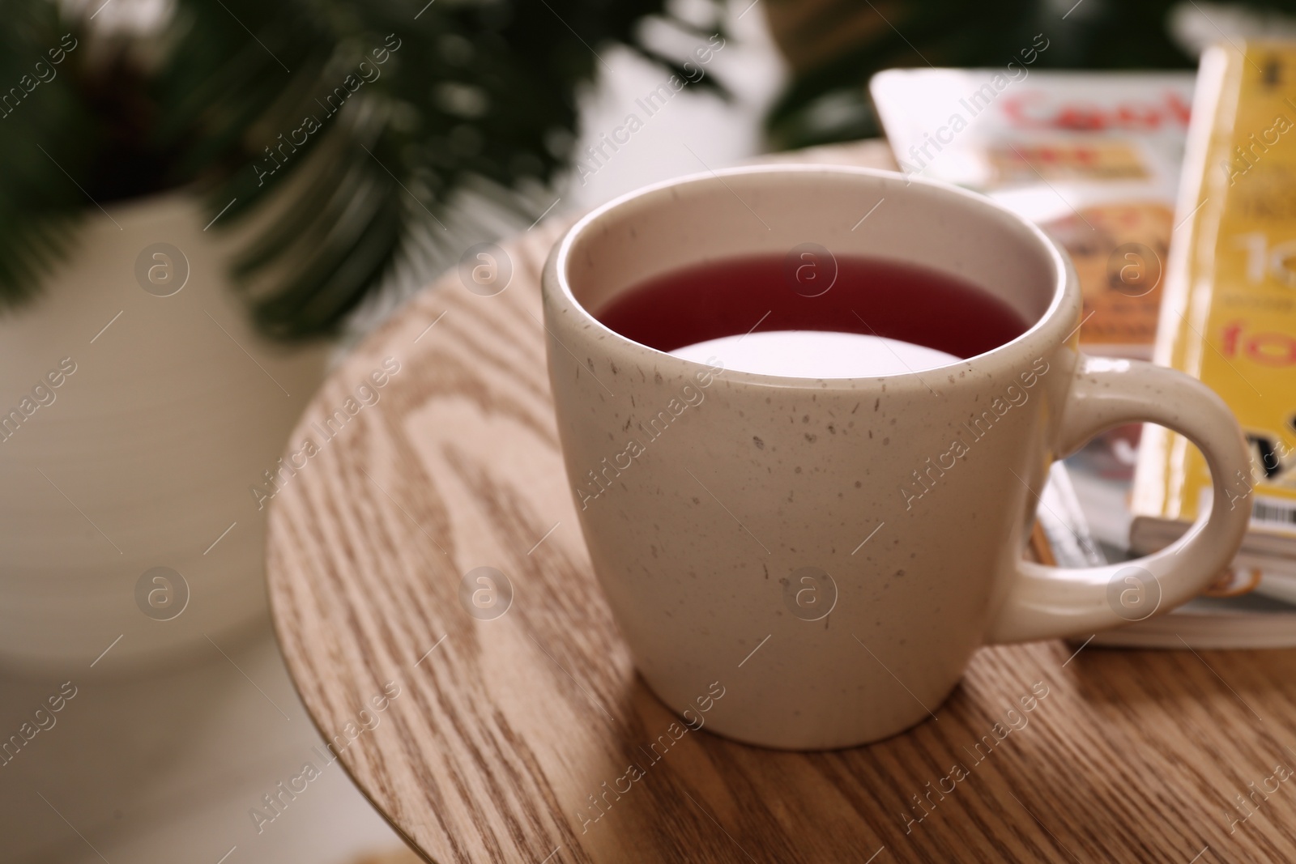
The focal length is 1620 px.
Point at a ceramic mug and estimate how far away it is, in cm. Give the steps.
Location: (844, 466)
Edge pixels: (559, 404), (1238, 544)
Span in pixels = sqrt((1238 - 559)^2 + (544 - 404)^2) = 693 px
Real span: about 11.7 cm
Depth = focal length * real span / span in pixels = 1620 * 11.7 / 693 = 27.4 cm
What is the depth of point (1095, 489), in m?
0.34
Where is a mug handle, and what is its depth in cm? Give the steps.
Location: (1168, 565)
Edge pixels: (1069, 635), (1196, 381)
Span in pixels = sqrt((1196 - 1069)^2 + (635 - 381)^2) = 284 px
Real span: about 4.9 cm
Depth = focal length * real span / span in pixels = 1620 * 4.9 / 284 = 28.0 cm
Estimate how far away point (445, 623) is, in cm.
32.5
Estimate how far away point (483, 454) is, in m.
0.37
